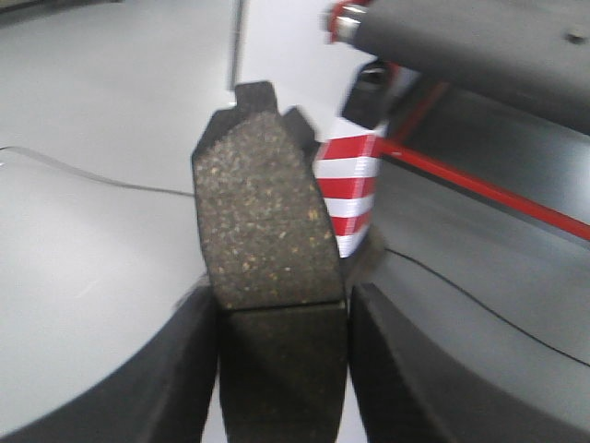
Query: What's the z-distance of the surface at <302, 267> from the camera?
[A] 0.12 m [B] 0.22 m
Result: A
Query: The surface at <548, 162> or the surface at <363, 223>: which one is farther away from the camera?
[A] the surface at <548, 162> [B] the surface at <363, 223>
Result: A
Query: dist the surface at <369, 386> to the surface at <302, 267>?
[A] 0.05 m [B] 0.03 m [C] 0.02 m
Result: B
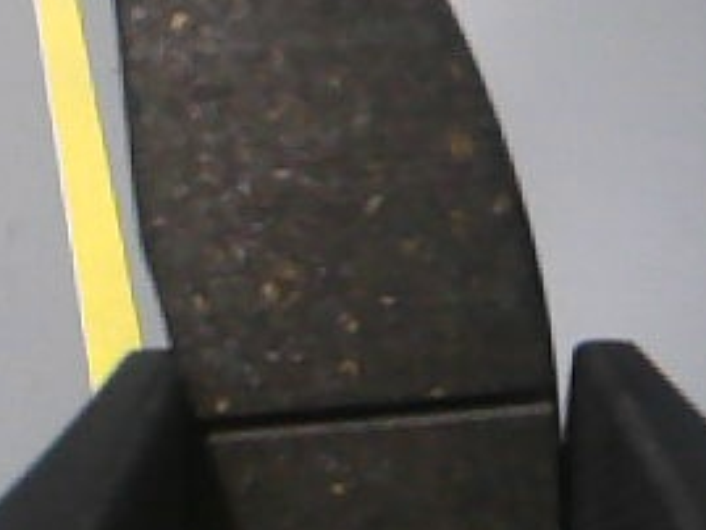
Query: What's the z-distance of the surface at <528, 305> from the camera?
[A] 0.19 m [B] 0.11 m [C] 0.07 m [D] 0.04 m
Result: B
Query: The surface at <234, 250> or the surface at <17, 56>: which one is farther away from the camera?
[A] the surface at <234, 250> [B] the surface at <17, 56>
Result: B
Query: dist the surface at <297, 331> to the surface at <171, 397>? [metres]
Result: 0.01 m
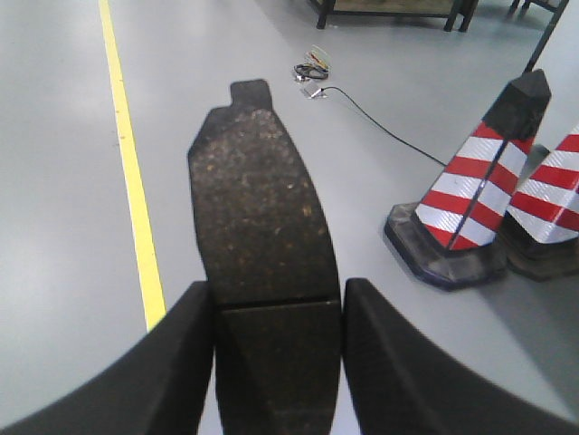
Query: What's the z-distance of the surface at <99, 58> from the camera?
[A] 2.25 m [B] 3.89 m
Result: A
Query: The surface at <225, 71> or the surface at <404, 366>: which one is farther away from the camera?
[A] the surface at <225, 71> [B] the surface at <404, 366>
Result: A
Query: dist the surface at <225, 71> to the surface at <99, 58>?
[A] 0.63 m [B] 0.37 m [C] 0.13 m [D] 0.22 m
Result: A
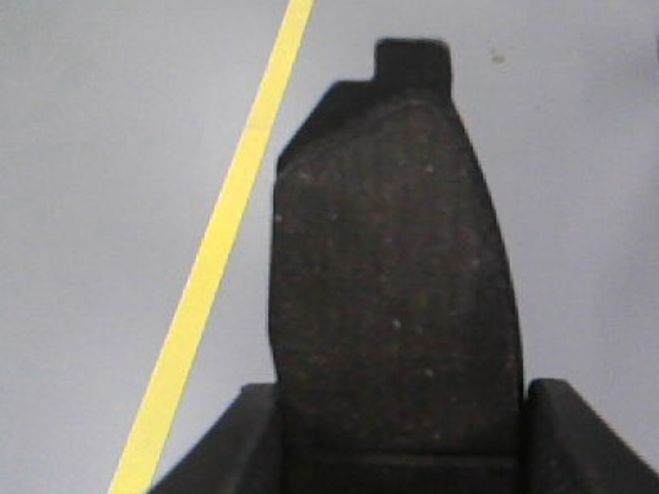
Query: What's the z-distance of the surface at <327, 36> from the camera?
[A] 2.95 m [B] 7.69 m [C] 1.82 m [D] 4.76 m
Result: C
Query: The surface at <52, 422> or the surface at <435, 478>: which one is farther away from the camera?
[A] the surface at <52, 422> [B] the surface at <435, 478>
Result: A
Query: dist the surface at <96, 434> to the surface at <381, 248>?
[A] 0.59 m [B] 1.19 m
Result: B
